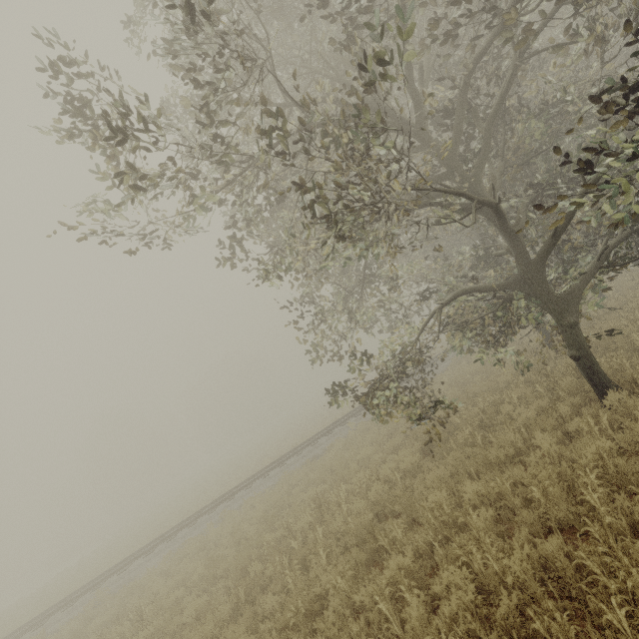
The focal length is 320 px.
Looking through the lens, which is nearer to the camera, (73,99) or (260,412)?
(73,99)

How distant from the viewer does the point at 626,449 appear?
5.79 m

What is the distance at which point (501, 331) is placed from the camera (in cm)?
897

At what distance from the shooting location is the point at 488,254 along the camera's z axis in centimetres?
1121

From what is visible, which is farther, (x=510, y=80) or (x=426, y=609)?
(x=510, y=80)

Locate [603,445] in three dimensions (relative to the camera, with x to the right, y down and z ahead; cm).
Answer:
(469, 208, 527)

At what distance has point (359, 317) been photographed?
10.8 meters

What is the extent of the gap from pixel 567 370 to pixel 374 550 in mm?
7120

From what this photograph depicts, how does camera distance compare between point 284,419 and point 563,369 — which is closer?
point 563,369

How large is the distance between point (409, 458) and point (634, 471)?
5205 mm

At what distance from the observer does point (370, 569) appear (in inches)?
259

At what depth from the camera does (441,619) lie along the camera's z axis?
4.43 meters

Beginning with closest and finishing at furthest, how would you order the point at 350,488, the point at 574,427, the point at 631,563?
the point at 631,563
the point at 574,427
the point at 350,488

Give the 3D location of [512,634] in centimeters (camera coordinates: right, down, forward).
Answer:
(219, 357, 362)

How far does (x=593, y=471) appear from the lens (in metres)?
4.93

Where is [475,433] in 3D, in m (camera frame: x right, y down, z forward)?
(4.03, 2.95, 8.24)

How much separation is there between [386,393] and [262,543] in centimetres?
628

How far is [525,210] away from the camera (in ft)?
26.5

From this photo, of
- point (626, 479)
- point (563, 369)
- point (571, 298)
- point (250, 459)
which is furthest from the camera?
point (250, 459)
